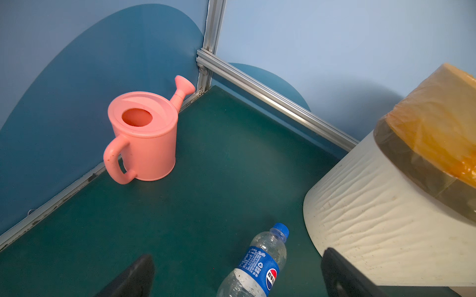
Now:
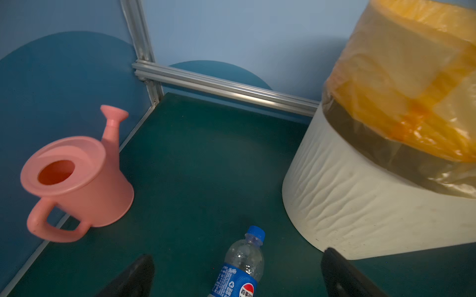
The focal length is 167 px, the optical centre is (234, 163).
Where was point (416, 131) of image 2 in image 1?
[473, 171]
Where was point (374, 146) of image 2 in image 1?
[428, 177]
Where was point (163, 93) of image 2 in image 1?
[210, 85]
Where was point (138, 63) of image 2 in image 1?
[202, 51]
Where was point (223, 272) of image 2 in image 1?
[252, 253]
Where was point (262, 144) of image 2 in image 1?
[290, 157]
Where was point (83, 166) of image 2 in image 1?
[159, 120]
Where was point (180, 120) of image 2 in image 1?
[223, 113]
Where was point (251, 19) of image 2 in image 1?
[316, 48]
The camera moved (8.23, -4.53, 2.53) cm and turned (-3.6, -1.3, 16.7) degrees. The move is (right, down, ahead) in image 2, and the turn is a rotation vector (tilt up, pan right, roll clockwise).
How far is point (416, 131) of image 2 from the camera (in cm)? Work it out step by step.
In image 1: (473, 171)
Lens distortion: small
With the camera's turn undone = (473, 171) rotated by (3.6, 1.3, -16.7) degrees = (478, 88)
Disparity in x = 478 - 416 = 62 px
Pixels from centre = 478 - 234 = 244 px
Depth = (focal length * move right - pixels from centre * move ahead) / disparity = (167 * 8.23 - 244 * 2.53) / 62 = (1374.41 - 617.32) / 62 = 757.09 / 62 = 12.2 cm
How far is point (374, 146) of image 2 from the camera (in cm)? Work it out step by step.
In image 1: (428, 177)
Lens distortion: small
With the camera's turn undone = (428, 177) rotated by (3.6, 1.3, -16.7) degrees = (433, 108)
Disparity in x = 433 - 374 = 59 px
Pixels from centre = 433 - 234 = 199 px
Depth = (focal length * move right - pixels from centre * move ahead) / disparity = (167 * 8.23 - 199 * 2.53) / 59 = (1374.41 - 503.47) / 59 = 870.94 / 59 = 14.8 cm
